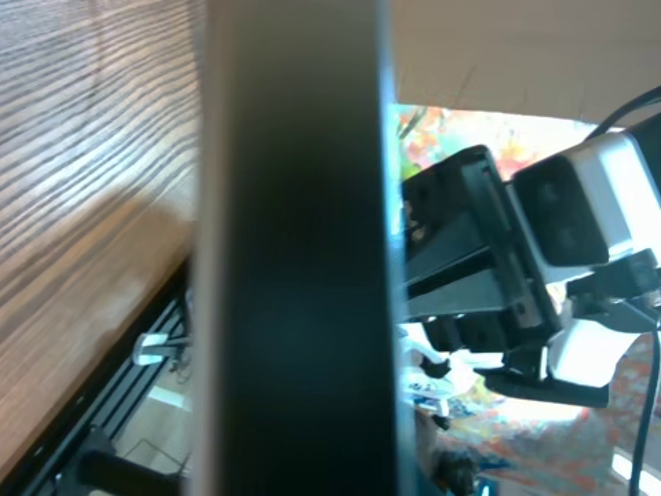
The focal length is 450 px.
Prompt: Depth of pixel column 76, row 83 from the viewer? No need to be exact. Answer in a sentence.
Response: In camera coordinates, pixel column 76, row 83 has a depth of 282 millimetres.

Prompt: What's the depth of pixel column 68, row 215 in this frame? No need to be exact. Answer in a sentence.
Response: Along the camera's viewing axis, pixel column 68, row 215 is 297 millimetres out.

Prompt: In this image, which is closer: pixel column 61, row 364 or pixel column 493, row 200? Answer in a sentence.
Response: Checking pixel column 61, row 364 against pixel column 493, row 200, the one with less depth is pixel column 493, row 200.

